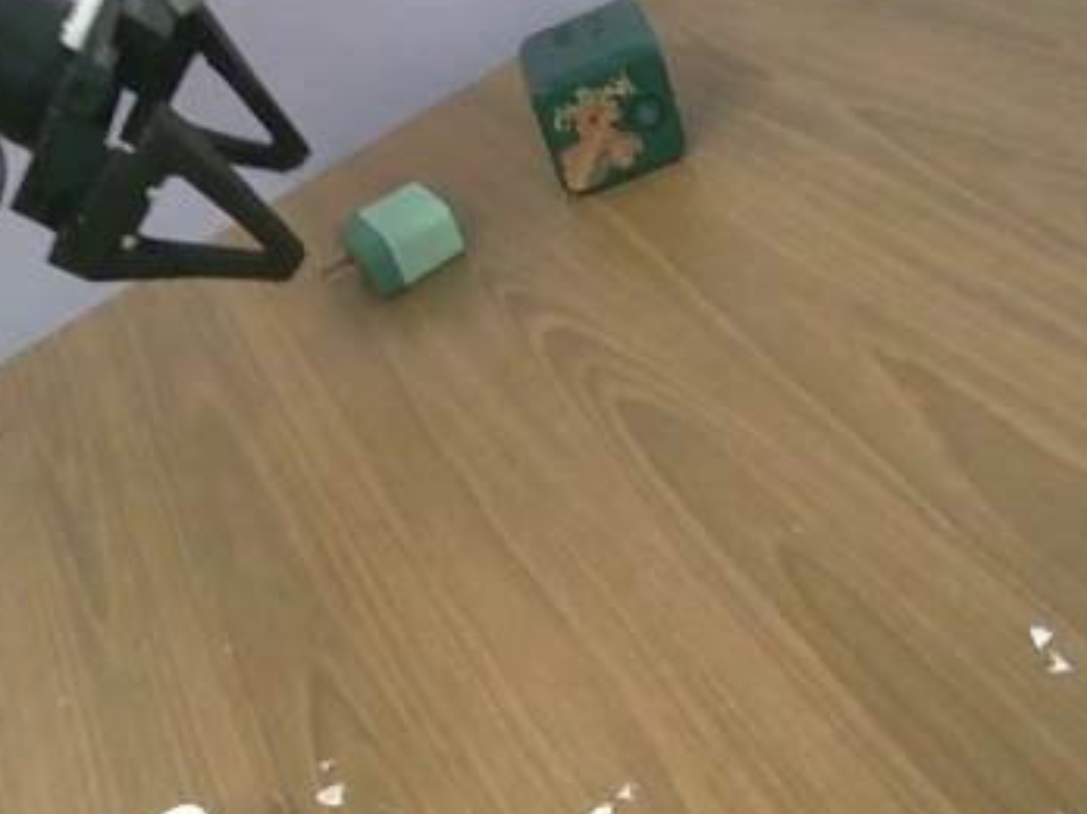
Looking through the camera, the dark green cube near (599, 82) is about 51 cm away.
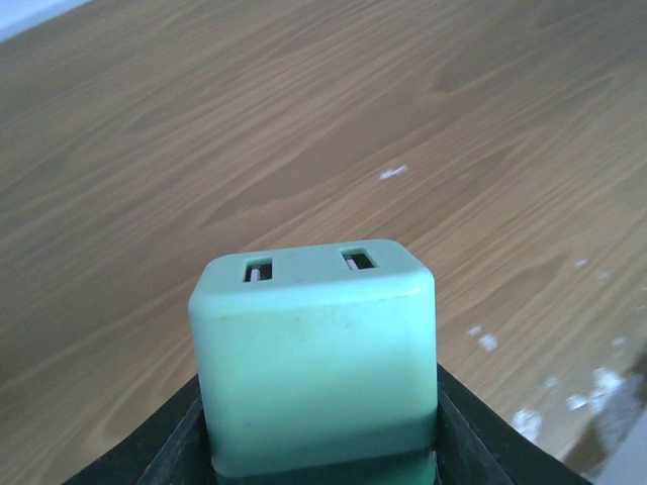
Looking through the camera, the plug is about 6 cm away.
